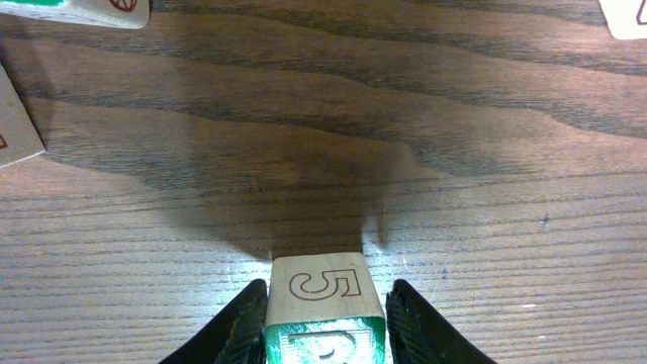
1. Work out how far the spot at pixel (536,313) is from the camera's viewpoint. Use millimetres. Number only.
124
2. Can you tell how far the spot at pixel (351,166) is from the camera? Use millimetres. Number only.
99
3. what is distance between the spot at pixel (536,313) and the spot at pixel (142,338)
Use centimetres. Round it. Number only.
14
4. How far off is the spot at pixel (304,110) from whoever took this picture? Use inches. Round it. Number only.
4
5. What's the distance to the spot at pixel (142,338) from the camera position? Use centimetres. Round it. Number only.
11
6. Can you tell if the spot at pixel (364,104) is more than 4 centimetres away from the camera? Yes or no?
yes
